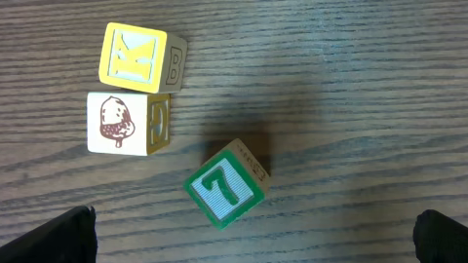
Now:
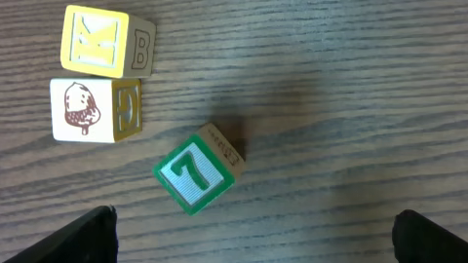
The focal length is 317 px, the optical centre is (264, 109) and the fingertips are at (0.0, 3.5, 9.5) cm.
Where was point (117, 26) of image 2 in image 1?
[155, 44]
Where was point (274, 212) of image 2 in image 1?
[297, 228]
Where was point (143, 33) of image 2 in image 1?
[177, 50]
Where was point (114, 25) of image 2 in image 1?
[152, 43]
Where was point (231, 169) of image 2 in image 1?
[260, 184]
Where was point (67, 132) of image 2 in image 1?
[101, 145]
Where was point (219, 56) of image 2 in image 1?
[248, 73]
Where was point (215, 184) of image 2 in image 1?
[245, 199]
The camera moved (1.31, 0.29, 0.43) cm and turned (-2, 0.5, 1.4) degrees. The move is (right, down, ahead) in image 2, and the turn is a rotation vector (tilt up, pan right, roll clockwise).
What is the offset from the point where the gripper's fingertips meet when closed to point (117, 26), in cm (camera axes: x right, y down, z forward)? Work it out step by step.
Same point in image 1: (155, 44)
Lens distortion: small
With the camera's turn undone = (155, 44) rotated by (2, -0.5, -1.4) degrees = (149, 35)
Disparity in x = 149 - 117 = 32 px
Pixels from centre = 149 - 264 = -115 px
Depth = (focal length * move right - pixels from centre * move ahead) / disparity = (317 * 1.31 - (-115) * 0.43) / 32 = (415.27 - (-49.45)) / 32 = 464.72 / 32 = 14.5 cm
Right of the camera = (x - centre x) * depth / focal length = (117 - 264) * 14.5 / 317 = -6.7 cm
Down from the camera = (y - centre y) * depth / focal length = (26 - 109) * 14.5 / 317 = -3.8 cm
From the fingertips = (right, down, depth) - fingertips = (-6.7, -3.8, 14.5) - (0.0, 3.5, 9.5) = (-6.7, -7.3, 5.0) cm
Between the fingers? no
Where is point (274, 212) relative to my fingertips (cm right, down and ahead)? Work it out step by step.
Same point in image 1: (297, 228)
Lens distortion: small
With the camera's turn undone = (297, 228) rotated by (2, -0.5, -1.4) degrees = (297, 215)
Disparity in x = 297 - 274 = 23 px
Pixels from centre = 297 - 264 = 33 px
Depth = (focal length * move right - pixels from centre * move ahead) / disparity = (317 * 1.31 - 33 * 0.43) / 23 = (415.27 - 14.19) / 23 = 401.08 / 23 = 17.4 cm
Right of the camera = (x - centre x) * depth / focal length = (274 - 264) * 17.4 / 317 = 0.5 cm
Down from the camera = (y - centre y) * depth / focal length = (212 - 109) * 17.4 / 317 = 5.7 cm
From the fingertips = (right, down, depth) - fingertips = (0.5, 5.7, 17.4) - (0.0, 3.5, 9.5) = (0.5, 2.2, 7.9) cm
Between the fingers? no
